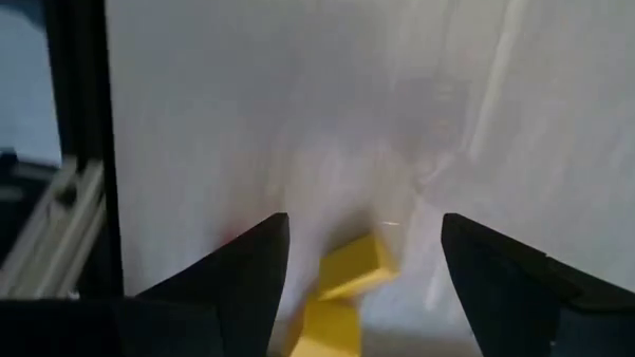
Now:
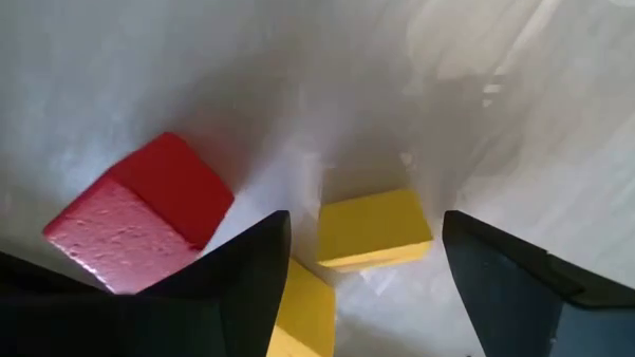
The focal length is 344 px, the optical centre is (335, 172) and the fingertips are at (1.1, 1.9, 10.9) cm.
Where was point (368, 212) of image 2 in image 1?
[351, 257]
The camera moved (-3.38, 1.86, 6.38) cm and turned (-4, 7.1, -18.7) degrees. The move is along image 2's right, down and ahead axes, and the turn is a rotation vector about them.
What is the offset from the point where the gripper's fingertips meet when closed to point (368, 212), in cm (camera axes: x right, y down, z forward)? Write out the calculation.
In image 1: (351, 257)
Lens distortion: small
With the camera's turn undone = (351, 257) rotated by (4, -7.1, 18.7) degrees = (285, 227)
Parallax in x = 285 - 368 = -83 px
Pixels from centre = 285 - 335 = -50 px
Depth = (focal length * move right - pixels from centre * move ahead) / parallax = (344 * (-3.38) - (-50) * 6.38) / (-83) = (-1162.72 - (-319)) / (-83) = -843.72 / (-83) = 10.2 cm
Right of the camera = (x - centre x) * depth / focal length = (368 - 335) * 10.2 / 344 = 1.0 cm
Down from the camera = (y - centre y) * depth / focal length = (212 - 172) * 10.2 / 344 = 1.2 cm
Offset = (right, down, depth) - fingertips = (1.0, 1.2, 10.2) - (1.1, 1.9, 10.9) = (-0.1, -0.7, -0.7) cm
If I closed now, would that point be between the fingertips? yes
